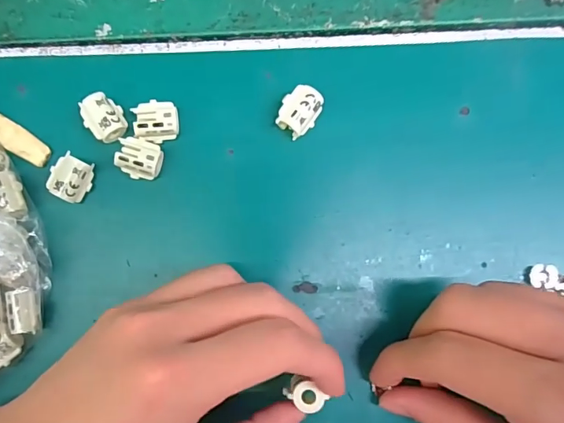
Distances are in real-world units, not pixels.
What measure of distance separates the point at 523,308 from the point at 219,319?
11.3 centimetres

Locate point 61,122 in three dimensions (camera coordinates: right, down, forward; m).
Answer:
(-0.115, -0.047, 0.222)

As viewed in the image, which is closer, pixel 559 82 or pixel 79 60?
pixel 79 60

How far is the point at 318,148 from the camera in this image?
237 mm

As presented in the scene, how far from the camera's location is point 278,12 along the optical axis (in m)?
0.241

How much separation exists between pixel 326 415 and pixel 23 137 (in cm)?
21.2

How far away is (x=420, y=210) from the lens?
0.785 ft

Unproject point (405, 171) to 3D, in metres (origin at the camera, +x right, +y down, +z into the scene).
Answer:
(0.061, -0.019, 0.241)

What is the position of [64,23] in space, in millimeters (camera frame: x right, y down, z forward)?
(-116, -100, 229)

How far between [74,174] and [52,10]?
9.3 cm

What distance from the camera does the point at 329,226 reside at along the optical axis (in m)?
0.234

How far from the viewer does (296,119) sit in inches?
8.79

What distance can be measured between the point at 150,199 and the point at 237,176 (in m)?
0.047

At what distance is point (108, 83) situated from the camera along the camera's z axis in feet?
0.747

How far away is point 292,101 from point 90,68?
10.8 centimetres

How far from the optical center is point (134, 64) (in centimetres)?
23.2

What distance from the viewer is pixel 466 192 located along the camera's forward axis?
0.794ft

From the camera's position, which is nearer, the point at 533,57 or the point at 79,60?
the point at 79,60

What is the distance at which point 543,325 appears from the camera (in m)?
0.169

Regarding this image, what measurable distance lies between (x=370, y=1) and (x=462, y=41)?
0.166ft
